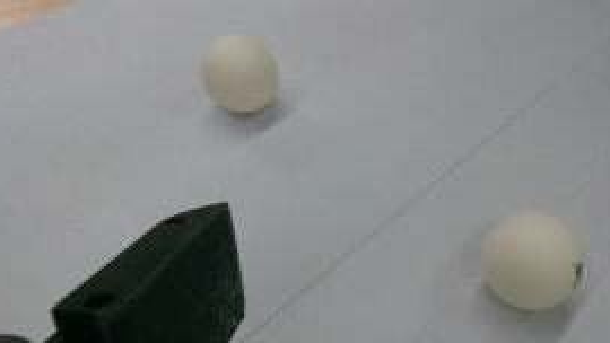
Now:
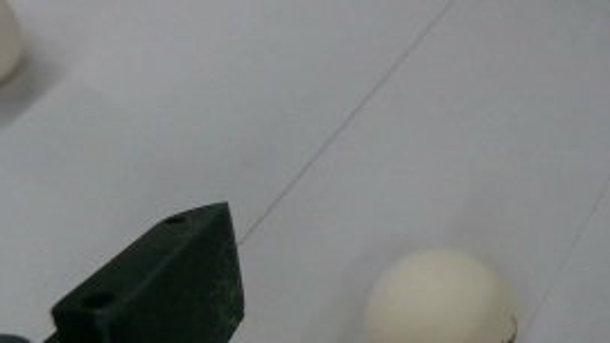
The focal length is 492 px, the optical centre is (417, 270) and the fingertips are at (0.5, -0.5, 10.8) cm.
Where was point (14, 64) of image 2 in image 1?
[269, 100]
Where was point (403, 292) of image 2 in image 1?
[513, 227]
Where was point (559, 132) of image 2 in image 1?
out of view
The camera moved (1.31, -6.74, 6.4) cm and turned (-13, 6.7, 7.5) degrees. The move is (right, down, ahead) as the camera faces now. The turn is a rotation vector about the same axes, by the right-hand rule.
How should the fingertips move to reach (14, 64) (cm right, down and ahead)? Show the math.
Match in image 1: (269, 100)
Lens distortion: small
With the camera's turn undone = (269, 100) rotated by (13, -6.7, -7.5) degrees = (149, -21)
Shift in x = 149 − 14 = 135 px
Pixels from centre = 149 − 417 = -268 px
Depth = (focal length × move right − pixels from centre × move ahead) / shift = (492 × 1.31 − (-268) × 6.4) / 135 = (644.52 − (-1715.2)) / 135 = 2359.72 / 135 = 17.5 cm
Right of the camera ≈ -14.5 cm
Down from the camera ≈ -7.4 cm
Offset = (right, down, depth) − fingertips = (-14.5, -7.4, 17.5) − (0.5, -0.5, 10.8) = (-15.0, -6.9, 6.7) cm
Between the fingers? no
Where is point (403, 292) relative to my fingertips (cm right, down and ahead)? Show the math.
Match in image 1: (513, 227)
Lens distortion: small
With the camera's turn undone = (513, 227) rotated by (13, -6.7, -7.5) degrees = (443, 103)
Shift in y = 103 − 292 = -189 px
Pixels from centre = 103 − 270 = -167 px
Depth = (focal length × move down − pixels from centre × move ahead) / shift = (492 × (-6.74) − (-167) × 6.4) / (-189) = (-3316.08 − (-1068.8)) / (-189) = -2247.28 / (-189) = 11.9 cm
Right of the camera = (x − centre x) × depth / focal length = (403 − 417) × 11.9 / 492 = -0.3 cm
Down from the camera = (y − centre y) × depth / focal length = (292 − 270) × 11.9 / 492 = 0.5 cm
Offset = (right, down, depth) − fingertips = (-0.3, 0.5, 11.9) − (0.5, -0.5, 10.8) = (-0.8, 1.0, 1.1) cm
Between the fingers? maybe
